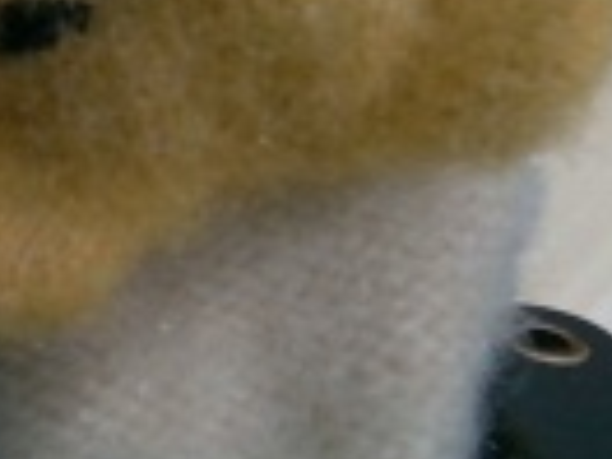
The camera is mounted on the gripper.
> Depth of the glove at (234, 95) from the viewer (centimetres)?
It's roughly 6.3 centimetres from the lens.
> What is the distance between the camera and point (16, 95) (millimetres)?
Point (16, 95) sits about 62 millimetres away.
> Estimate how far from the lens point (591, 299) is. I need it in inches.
Somewhere near 11.9 inches.
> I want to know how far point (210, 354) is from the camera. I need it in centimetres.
Estimated at 6.9 centimetres.
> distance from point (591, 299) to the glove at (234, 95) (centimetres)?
I get 25.3 centimetres.
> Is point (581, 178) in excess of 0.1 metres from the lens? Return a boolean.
True
